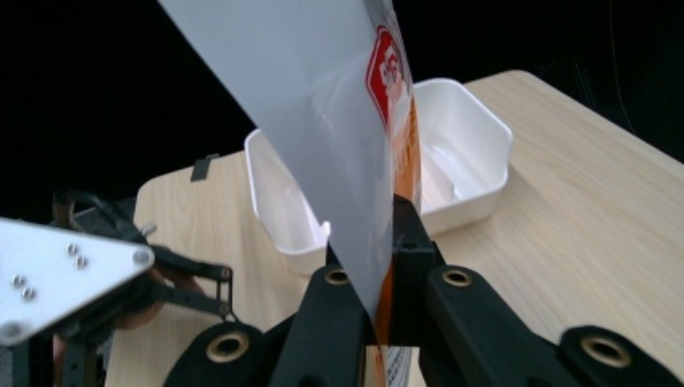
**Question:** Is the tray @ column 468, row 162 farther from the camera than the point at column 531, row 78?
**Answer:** no

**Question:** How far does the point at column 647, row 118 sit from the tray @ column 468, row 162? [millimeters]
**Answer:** 1135 mm

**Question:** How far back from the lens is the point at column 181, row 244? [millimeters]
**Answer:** 398 mm

